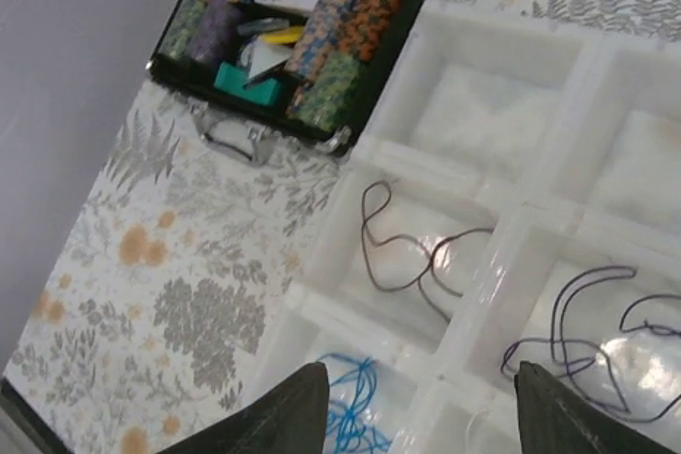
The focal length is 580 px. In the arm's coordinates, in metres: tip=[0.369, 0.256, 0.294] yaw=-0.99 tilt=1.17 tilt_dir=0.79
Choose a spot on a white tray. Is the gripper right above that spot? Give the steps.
White tray: pixel (525, 129)
Where the gripper would land: (600, 418)
Gap right in the picture ≈ -0.040 m
Gap up in the picture ≈ 0.223 m
Picture right, in the arm's axes = (cos(yaw), sin(yaw)) = (cos(-0.99), sin(-0.99)) = (0.549, -0.836)
Picture up, in the arm's axes = (-sin(yaw), cos(yaw)) = (0.836, 0.549)
Move = gap right × picture right + gap up × picture up = -0.040 × (0.549, -0.836) + 0.223 × (0.836, 0.549) = (0.164, 0.156) m
Goal = tip + move = (0.369, 0.256) + (0.164, 0.156) = (0.533, 0.412) m
Distance to move = √(0.164² + 0.156²) = 0.226 m
Lined up (within 0.02 m)? 0.226 ≥ 0.02, so no
